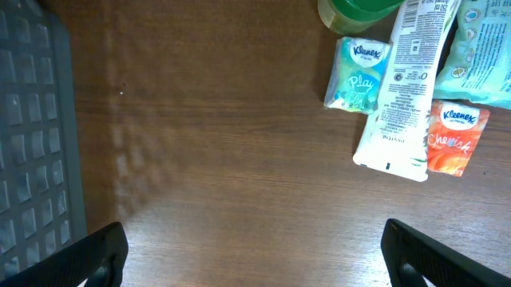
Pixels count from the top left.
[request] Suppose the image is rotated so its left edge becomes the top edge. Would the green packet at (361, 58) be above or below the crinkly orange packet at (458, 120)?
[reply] Above.
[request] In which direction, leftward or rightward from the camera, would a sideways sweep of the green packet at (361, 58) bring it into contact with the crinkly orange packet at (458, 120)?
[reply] Rightward.
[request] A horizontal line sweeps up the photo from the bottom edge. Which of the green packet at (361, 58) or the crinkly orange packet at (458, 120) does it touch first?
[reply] The crinkly orange packet.
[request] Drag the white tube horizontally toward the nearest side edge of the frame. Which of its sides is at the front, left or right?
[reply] Right.
